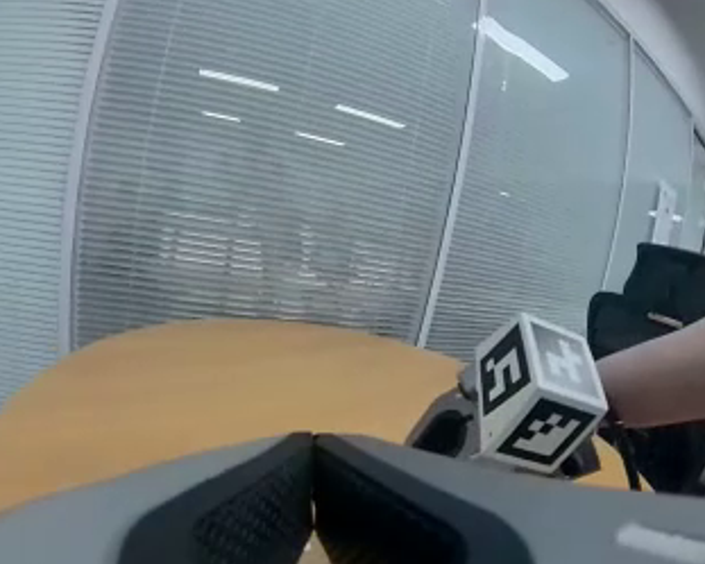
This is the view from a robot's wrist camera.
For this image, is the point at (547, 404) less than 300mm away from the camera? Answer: yes
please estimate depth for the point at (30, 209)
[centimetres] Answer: It's 65.2cm away.
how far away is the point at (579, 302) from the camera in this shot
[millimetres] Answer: It's about 1540mm away.
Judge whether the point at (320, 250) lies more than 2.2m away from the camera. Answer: no
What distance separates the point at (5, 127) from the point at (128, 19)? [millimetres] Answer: Looks like 437mm.
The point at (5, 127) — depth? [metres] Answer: It's roughly 0.570m from the lens.
